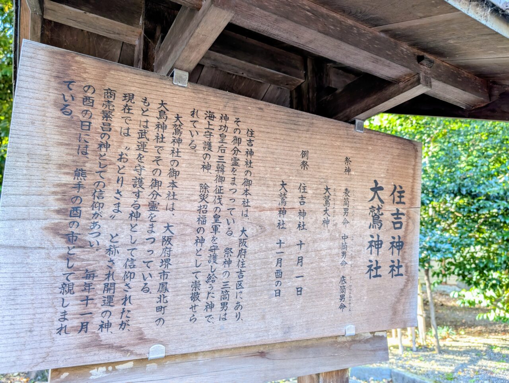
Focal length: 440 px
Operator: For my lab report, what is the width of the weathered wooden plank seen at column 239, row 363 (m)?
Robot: 0.110 m.
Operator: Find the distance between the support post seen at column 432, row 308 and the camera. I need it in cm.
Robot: 497.7 cm.
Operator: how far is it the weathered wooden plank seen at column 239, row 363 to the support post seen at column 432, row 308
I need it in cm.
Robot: 416.4 cm.
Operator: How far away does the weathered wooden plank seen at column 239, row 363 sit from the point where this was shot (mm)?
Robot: 1440 mm.
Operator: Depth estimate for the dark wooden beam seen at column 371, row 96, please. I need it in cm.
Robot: 163.0 cm.
